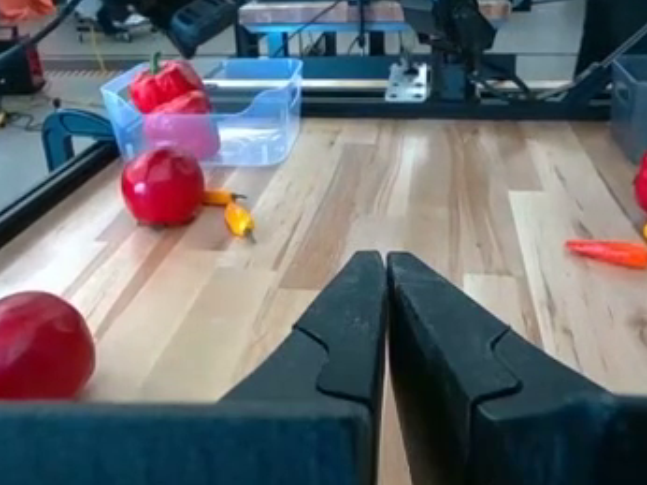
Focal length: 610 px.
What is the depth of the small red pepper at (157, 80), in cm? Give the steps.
Actual span ~ 7.4 cm
Opposite edges: (130, 91), (193, 67)
Span in the image = sqrt((193 - 130)**2 + (91 - 67)**2) = 67 px
Depth = focal length * actual span / span in the image = 610 * 7.4 / 67 = 67.4 cm
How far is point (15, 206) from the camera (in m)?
0.518
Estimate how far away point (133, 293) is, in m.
0.420
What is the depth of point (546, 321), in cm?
37.4
